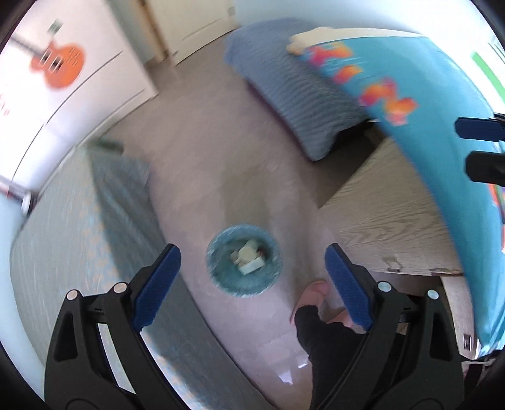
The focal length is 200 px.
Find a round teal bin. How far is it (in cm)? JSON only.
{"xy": [227, 276], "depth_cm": 69.8}
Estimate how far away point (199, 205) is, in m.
0.954
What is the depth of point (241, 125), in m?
1.074
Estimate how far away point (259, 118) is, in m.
1.080
